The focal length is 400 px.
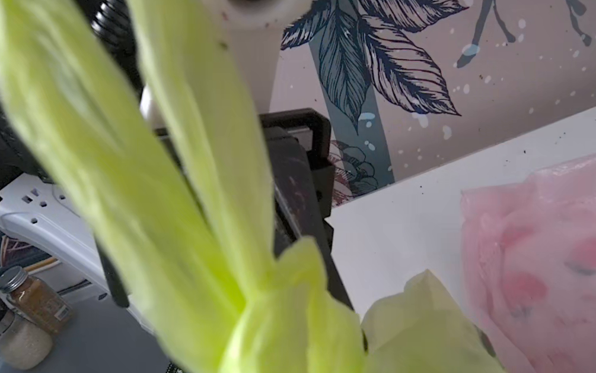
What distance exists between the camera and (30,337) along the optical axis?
0.644 meters

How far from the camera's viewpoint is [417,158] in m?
0.758

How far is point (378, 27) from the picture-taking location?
25.15 inches

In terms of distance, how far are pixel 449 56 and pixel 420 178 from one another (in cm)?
18.9

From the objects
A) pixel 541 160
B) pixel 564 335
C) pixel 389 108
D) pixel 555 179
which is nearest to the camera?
pixel 564 335

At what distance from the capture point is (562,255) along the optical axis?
472 mm

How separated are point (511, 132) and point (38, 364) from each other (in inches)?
35.82

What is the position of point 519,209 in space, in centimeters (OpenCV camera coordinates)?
(30.9, 3.1, 53.1)

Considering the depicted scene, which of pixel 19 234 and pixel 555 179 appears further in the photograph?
pixel 555 179

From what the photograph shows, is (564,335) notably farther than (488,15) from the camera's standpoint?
No

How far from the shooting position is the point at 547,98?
2.384 ft

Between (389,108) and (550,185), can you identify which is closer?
(550,185)

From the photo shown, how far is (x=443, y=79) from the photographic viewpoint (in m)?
0.689

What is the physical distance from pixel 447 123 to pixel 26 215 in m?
0.638

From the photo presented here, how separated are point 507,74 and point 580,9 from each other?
135 mm

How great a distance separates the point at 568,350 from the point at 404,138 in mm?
435

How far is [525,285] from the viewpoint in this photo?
45.6 centimetres

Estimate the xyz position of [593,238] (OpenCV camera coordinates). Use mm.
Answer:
(379, 62, 477)

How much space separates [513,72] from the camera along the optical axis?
69.5 cm

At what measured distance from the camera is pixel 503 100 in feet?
2.360

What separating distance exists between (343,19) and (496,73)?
11.18 inches

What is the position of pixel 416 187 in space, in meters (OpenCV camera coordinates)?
(0.205, 0.004, 0.670)

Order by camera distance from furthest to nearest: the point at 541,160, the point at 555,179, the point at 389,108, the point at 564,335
1. the point at 389,108
2. the point at 541,160
3. the point at 555,179
4. the point at 564,335
